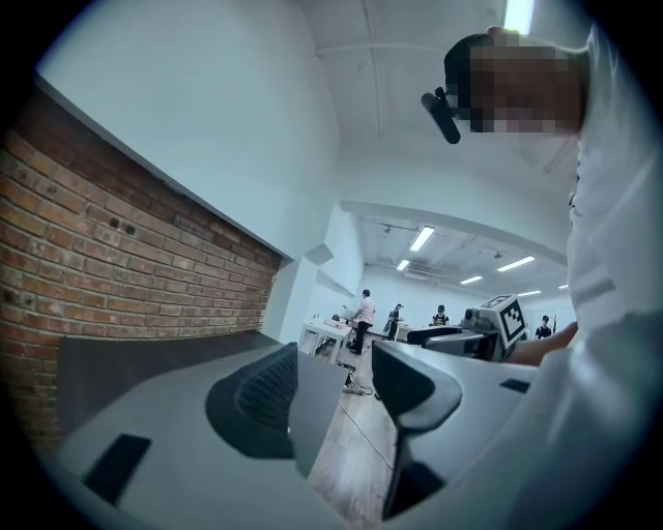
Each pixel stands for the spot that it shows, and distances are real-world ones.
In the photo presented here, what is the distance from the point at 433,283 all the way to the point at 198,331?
252.73 inches

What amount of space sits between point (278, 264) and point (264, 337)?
613mm

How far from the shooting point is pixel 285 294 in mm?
1256

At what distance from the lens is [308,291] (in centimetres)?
154.9

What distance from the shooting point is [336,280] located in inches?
105.20

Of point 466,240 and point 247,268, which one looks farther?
point 466,240

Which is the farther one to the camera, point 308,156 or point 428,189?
point 428,189

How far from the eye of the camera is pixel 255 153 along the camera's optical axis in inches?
26.57

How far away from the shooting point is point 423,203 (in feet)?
4.246

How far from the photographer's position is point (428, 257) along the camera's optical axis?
181.54 inches

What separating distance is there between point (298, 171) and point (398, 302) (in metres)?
5.443

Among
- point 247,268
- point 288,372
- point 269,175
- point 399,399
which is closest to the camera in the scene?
point 399,399

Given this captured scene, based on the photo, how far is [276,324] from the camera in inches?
47.38

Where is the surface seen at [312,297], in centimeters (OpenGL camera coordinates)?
(-29.6, -49.1, -222.1)

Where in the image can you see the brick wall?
[92,281]

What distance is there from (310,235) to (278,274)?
443 mm

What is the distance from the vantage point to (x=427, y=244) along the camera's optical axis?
12.618ft

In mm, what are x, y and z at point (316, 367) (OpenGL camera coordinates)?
(-99, -639, -848)
